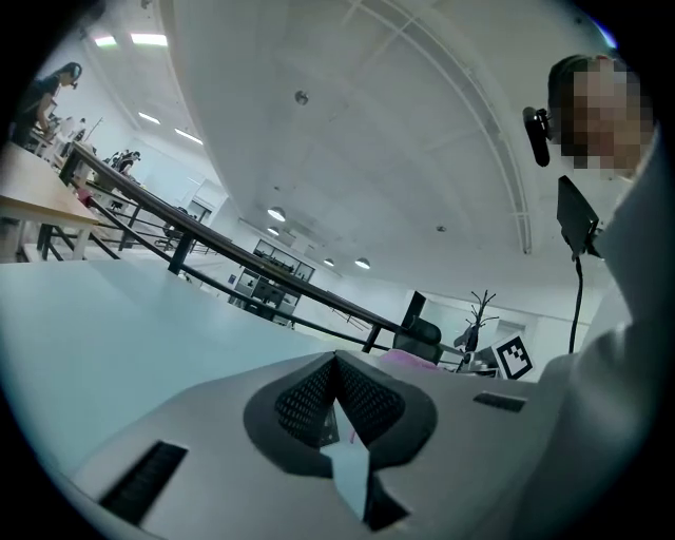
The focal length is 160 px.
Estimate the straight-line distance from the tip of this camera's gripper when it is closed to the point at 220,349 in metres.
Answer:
0.456

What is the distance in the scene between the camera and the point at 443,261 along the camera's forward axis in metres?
3.959

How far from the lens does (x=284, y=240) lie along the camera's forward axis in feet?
20.904

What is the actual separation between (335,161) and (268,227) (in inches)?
166.98

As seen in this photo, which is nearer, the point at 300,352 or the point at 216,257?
the point at 300,352

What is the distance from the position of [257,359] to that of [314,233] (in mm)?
5828

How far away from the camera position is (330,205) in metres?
4.239

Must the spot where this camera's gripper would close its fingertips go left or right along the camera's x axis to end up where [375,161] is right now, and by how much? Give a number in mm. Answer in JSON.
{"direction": "right", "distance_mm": 702}

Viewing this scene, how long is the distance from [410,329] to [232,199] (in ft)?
18.476

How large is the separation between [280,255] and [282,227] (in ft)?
4.155

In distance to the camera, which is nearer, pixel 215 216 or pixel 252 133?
pixel 252 133

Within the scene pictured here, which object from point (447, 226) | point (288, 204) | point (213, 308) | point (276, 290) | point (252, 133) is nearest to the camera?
point (213, 308)

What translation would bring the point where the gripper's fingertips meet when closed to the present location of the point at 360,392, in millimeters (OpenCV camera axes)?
(6, 24, -25)

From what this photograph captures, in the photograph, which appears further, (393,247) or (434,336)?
(393,247)

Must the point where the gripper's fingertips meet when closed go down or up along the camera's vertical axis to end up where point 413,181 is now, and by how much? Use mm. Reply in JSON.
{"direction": "up", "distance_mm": 1692}

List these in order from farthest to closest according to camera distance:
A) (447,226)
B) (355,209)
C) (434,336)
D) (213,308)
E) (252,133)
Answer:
1. (355,209)
2. (447,226)
3. (252,133)
4. (434,336)
5. (213,308)

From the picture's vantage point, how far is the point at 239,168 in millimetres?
3018

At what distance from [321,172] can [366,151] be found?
1.258 metres

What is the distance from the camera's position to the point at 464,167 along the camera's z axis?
1852 millimetres

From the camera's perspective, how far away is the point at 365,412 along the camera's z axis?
0.076 m

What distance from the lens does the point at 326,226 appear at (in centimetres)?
521.5

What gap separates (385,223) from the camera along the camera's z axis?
390.7 cm

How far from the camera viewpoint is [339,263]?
22.861 feet

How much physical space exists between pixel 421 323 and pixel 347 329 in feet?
17.026

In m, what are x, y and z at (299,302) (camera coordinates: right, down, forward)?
(-1.990, 1.666, 7.911)

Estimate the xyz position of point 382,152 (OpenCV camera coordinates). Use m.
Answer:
(0.781, -2.072, 2.389)

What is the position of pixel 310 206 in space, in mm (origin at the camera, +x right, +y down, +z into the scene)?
(-833, -1932, 4618)
